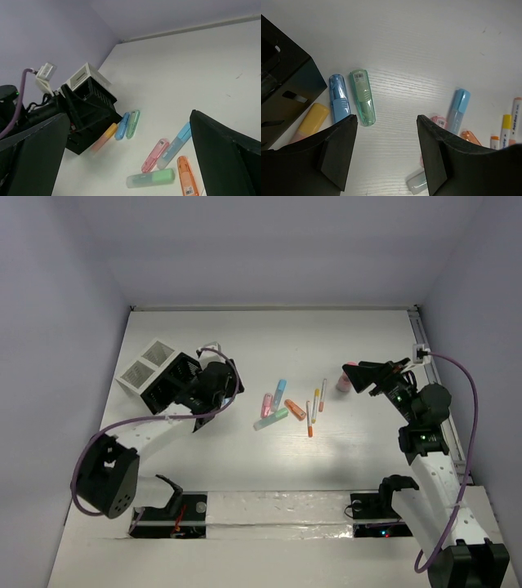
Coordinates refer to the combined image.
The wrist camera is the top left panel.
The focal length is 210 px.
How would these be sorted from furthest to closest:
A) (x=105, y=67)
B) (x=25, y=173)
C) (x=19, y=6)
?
(x=105, y=67), (x=19, y=6), (x=25, y=173)

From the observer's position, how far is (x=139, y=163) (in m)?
0.496

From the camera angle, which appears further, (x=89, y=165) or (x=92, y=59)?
(x=92, y=59)

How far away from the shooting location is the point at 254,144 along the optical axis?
83 millimetres

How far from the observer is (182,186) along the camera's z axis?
0.384 m

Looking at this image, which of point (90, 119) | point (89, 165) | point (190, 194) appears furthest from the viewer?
point (89, 165)

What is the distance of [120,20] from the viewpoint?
35.57 inches

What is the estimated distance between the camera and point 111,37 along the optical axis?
100.8 centimetres

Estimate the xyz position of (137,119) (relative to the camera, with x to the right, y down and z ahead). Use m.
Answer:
(0.020, 0.059, 0.588)

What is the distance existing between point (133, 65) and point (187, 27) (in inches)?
9.21

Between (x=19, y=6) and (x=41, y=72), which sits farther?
(x=19, y=6)

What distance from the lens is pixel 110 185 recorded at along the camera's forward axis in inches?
20.08

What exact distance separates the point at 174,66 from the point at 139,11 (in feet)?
1.017

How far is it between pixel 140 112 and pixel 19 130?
30.8cm

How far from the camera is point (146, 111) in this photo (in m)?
0.585

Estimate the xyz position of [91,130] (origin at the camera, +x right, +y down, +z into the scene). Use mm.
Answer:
(-112, 92, 616)

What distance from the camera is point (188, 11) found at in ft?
2.192

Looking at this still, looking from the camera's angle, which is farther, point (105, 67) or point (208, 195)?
point (105, 67)

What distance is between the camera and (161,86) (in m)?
0.607

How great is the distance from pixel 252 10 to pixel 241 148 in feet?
1.986

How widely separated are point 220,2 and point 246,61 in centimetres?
22.2

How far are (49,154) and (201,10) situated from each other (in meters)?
0.655

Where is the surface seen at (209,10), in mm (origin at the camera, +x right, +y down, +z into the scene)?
(240, -265, 623)
